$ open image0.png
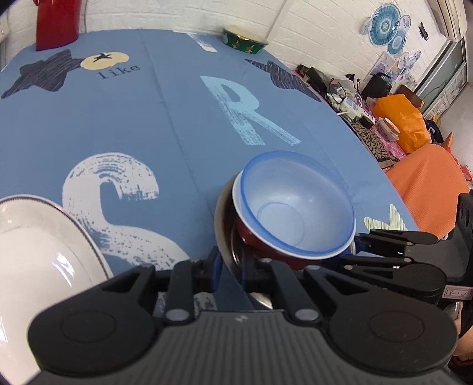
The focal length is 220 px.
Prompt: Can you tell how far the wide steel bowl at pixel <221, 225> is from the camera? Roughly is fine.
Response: Approx. 16 centimeters.

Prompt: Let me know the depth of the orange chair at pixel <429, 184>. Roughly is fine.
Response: Approx. 65 centimeters.

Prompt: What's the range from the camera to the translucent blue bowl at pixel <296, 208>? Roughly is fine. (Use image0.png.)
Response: Approx. 19 centimeters.

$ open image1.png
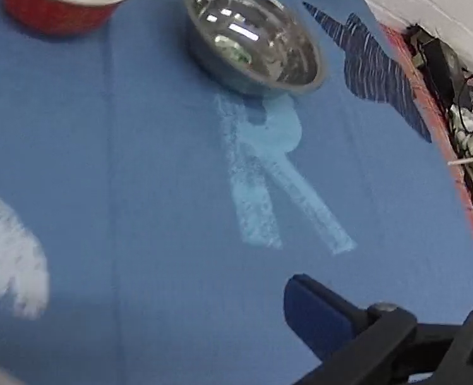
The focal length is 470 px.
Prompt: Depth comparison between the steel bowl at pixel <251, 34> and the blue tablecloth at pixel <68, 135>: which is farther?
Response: The steel bowl.

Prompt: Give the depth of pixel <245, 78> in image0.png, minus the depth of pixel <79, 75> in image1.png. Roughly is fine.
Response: 13 centimeters.

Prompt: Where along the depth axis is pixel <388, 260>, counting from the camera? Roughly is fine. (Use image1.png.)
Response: Approx. 41 centimeters.

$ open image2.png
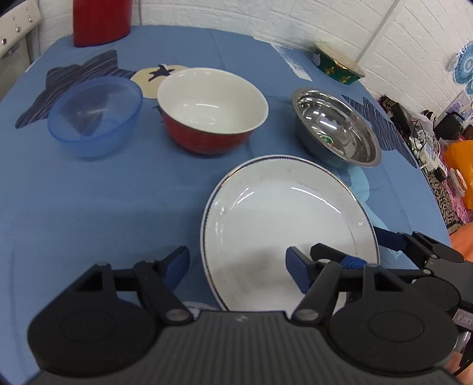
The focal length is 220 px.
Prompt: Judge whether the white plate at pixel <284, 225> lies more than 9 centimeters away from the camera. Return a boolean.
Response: True

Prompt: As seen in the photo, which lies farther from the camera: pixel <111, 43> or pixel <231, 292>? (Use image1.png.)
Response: Pixel <111, 43>.

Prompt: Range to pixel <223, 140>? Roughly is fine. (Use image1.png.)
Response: Approx. 37 centimeters.

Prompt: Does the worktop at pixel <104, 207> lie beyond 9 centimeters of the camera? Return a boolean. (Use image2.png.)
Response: True

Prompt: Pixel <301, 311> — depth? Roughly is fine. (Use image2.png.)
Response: Approx. 6 centimeters.

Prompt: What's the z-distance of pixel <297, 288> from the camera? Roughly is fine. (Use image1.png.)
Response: Approx. 14 centimeters.

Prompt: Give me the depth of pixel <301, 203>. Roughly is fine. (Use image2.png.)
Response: Approx. 21 centimeters.

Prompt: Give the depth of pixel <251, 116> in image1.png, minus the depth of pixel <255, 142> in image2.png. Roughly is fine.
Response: 14 centimeters.

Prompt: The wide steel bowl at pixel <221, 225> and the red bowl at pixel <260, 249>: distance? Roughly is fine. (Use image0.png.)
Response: Approx. 3 centimeters.

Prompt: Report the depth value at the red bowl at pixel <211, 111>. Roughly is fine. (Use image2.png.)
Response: Approx. 24 centimeters.

